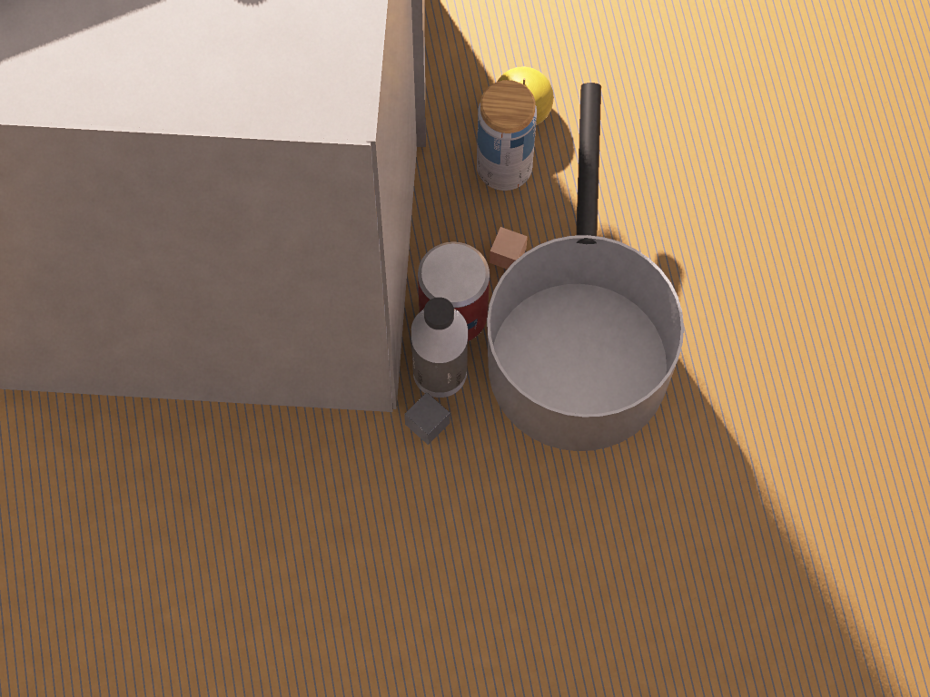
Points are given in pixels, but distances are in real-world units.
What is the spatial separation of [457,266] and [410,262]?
13.2 centimetres

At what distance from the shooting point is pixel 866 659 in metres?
1.929

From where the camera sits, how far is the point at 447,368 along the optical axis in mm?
1956

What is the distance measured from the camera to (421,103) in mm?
2046

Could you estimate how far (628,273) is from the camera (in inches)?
79.54

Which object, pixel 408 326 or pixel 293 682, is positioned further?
pixel 408 326

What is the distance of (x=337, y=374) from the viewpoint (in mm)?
1930

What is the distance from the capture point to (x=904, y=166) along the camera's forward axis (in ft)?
7.012

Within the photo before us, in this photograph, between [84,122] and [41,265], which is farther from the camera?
[41,265]

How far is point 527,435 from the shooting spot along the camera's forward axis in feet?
6.615

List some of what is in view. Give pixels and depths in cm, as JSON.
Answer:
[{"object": "can", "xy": [457, 282], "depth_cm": 196.1}, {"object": "pot", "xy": [583, 326], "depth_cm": 205.8}]

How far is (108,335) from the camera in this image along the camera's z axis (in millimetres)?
1868

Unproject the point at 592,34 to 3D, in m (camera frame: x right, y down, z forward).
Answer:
(0.147, -0.361, 2.198)

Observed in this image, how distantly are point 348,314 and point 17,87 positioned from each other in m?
0.419

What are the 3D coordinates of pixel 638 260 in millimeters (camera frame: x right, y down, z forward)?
(179, -91, 1982)

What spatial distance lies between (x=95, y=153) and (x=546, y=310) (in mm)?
684

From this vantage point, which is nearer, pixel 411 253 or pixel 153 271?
pixel 153 271

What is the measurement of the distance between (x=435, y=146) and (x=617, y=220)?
22.1 cm
